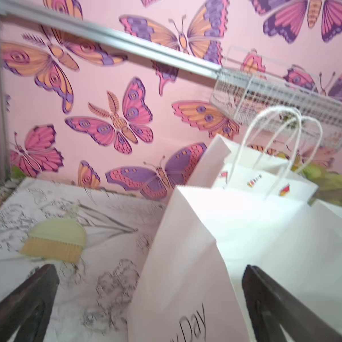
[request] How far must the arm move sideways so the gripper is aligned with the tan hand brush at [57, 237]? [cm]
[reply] 21.1cm left
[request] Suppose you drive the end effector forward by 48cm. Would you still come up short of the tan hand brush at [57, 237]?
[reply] No
